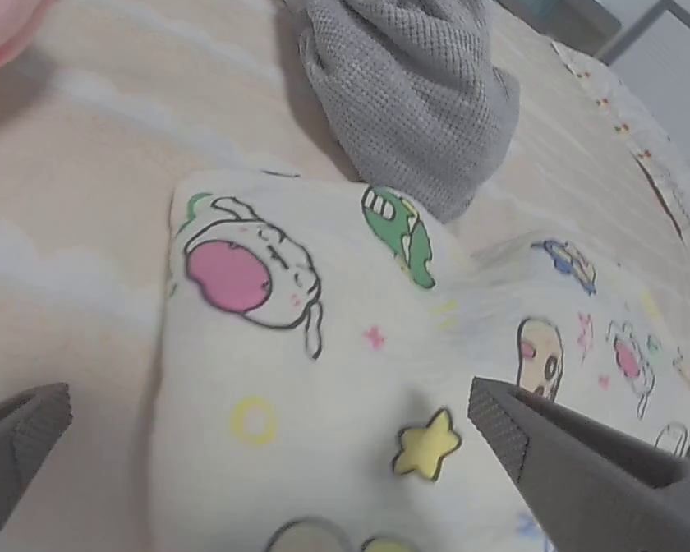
(1) Estimate depth: the surface at <584, 341>. I need it in inches.
Solution: 7.3
(2) Compare the depth of the surface at <142, 443> and the surface at <374, 308>; which is closer to the camera?
Solution: surface at <142, 443>
(3) Which is closer: the surface at <226, 391>, the surface at <87, 134>?
Solution: surface at <226, 391>
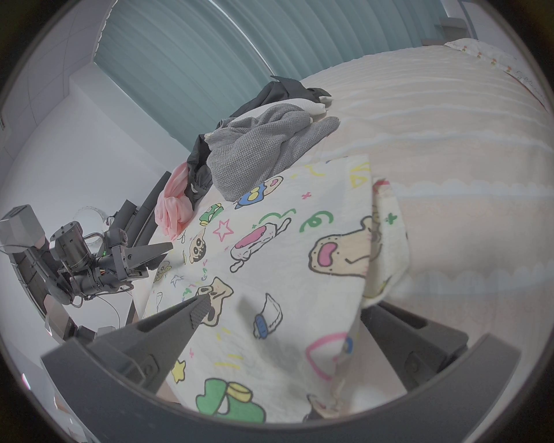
(4) Estimate depth: the surface at <392, 300>. I need it in inches.
Solution: 2.8
(5) Compare the depth of the surface at <213, 276> and the surface at <275, 238>; which is closer to the camera?
Solution: surface at <275, 238>
(6) Which is closer: the surface at <217, 112>, the surface at <265, 213>?
Solution: surface at <265, 213>
